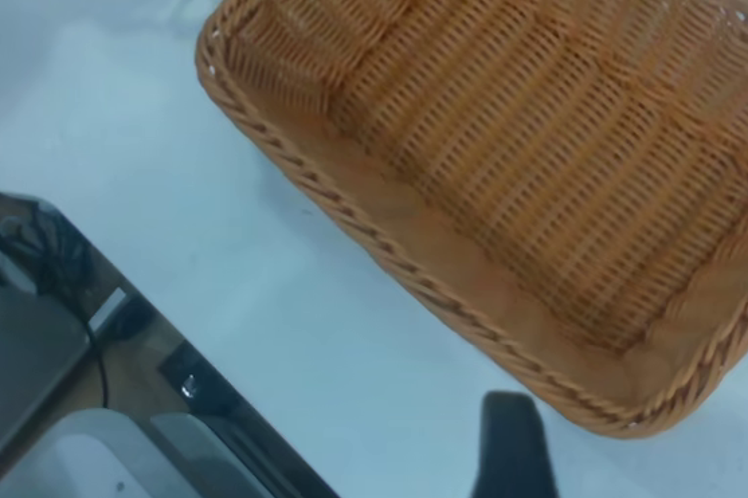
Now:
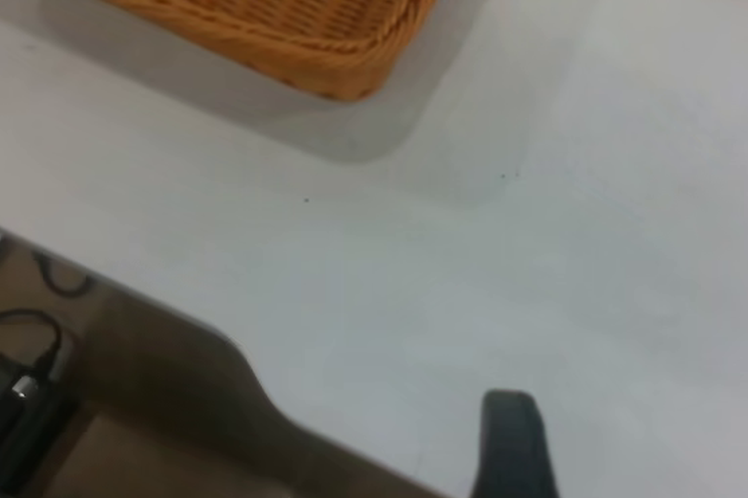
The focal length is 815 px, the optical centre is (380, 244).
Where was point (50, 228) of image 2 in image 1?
[286, 412]
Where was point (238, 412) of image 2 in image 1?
hidden
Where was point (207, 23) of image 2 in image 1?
[467, 327]
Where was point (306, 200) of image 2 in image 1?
hidden
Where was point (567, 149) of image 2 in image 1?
out of view
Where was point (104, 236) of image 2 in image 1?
[330, 436]
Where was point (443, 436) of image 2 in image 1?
out of view
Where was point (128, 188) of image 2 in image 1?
[362, 392]
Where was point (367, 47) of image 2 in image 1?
[631, 420]
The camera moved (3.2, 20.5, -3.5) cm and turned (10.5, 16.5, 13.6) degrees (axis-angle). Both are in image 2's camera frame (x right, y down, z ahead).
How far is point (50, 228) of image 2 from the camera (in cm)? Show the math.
Match in image 1: (286, 412)
Lens distortion: small
Corrected for the turn = (286, 412) rotated by (-10.5, -16.5, -13.6) degrees = (90, 645)
Shift in y = 645 − 228 = 417 px
Pixels from centre = 645 − 244 = 401 px
Depth = (focal length × move down − pixels from centre × move ahead) / shift = (815 × 20.5 − 401 × (-3.5)) / 417 = (16707.5 − (-1403.5)) / 417 = 18111 / 417 = 43.4 cm
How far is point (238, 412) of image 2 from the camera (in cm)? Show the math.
Match in image 1: hidden, so can't triangulate
Depth by eye ≈ 122.8 cm
